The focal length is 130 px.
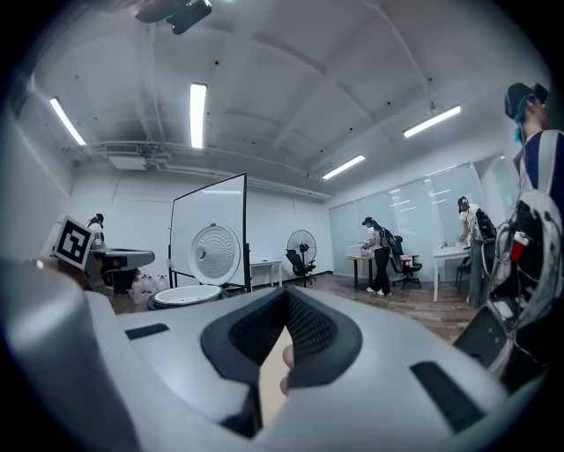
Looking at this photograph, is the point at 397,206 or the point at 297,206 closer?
the point at 397,206

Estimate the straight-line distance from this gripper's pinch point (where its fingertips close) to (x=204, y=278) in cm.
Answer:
54.6

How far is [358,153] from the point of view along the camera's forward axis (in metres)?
3.373

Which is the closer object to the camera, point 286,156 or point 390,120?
point 390,120

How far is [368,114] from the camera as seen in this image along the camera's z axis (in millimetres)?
2188

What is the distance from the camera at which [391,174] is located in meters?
2.912

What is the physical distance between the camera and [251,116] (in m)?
2.380

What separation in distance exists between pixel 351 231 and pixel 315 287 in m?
2.054

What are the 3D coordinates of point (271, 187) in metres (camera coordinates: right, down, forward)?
(-0.433, -0.988, 3.611)

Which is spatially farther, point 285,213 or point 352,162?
point 285,213

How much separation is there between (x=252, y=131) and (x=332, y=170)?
7.267 feet

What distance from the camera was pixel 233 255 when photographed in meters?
0.508

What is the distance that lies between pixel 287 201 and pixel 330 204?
5.497 feet

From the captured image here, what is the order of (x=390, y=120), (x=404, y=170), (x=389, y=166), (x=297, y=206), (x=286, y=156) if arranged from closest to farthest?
(x=390, y=120)
(x=404, y=170)
(x=389, y=166)
(x=286, y=156)
(x=297, y=206)

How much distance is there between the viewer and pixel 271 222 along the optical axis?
3820mm

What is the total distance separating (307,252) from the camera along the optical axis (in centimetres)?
288.3

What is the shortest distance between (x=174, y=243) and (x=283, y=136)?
3.147 meters

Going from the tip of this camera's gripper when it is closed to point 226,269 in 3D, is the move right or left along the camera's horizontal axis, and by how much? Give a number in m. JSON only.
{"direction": "left", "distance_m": 0.244}

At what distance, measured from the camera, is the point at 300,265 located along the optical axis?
341.4 centimetres

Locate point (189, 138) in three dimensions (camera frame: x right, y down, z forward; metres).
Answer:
(-2.323, -2.004, 2.392)

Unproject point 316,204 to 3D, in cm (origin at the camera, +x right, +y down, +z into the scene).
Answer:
(109.5, -69.7, 484.8)

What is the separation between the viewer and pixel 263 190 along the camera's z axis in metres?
3.898

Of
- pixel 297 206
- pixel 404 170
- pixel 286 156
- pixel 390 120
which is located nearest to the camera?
pixel 390 120

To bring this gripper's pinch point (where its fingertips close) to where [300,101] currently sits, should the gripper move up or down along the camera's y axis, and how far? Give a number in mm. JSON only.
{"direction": "up", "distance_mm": 2476}

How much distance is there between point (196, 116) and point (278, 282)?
3.700m

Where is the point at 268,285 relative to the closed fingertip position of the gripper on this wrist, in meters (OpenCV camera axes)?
(-0.507, 1.633, 3.260)

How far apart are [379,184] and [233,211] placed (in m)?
3.863
